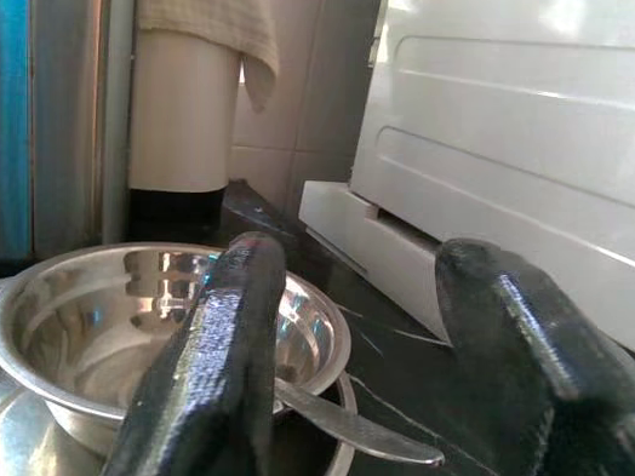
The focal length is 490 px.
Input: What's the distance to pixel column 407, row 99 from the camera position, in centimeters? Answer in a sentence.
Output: Pixel column 407, row 99 sits 43.8 centimeters from the camera.
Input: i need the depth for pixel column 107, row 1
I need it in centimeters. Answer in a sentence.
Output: Pixel column 107, row 1 lies at roughly 27.7 centimeters from the camera.
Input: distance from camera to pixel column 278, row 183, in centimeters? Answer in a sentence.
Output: The range from the camera to pixel column 278, row 183 is 69.2 centimeters.
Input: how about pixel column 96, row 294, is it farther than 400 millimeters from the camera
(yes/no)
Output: no
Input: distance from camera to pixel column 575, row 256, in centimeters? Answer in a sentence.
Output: Seen from the camera, pixel column 575, row 256 lies at a depth of 30.2 centimeters.
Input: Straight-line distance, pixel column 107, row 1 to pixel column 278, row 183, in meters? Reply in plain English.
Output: Straight-line distance, pixel column 107, row 1 to pixel column 278, row 183: 0.425 meters.
